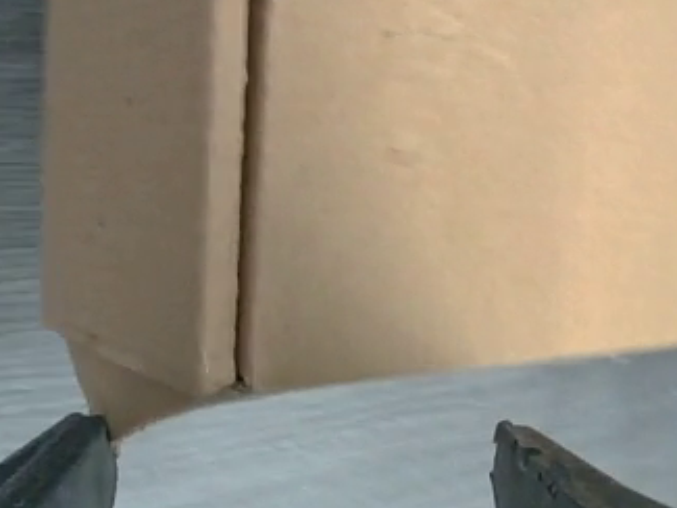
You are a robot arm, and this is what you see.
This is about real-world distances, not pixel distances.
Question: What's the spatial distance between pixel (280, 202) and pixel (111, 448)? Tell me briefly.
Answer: Estimated: 54 mm.

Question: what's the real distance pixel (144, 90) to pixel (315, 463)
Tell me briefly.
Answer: Estimated: 151 mm.

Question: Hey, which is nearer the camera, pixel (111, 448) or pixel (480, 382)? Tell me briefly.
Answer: Pixel (111, 448) is nearer the lens.

